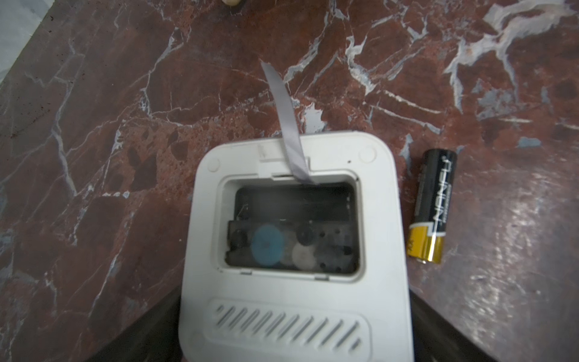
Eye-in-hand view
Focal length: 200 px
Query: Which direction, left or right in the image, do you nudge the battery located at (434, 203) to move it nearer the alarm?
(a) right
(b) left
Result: (b) left
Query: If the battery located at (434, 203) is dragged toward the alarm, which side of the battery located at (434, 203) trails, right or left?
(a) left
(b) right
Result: (b) right
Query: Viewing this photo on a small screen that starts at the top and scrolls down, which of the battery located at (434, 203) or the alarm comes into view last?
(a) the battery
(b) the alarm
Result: (b) the alarm
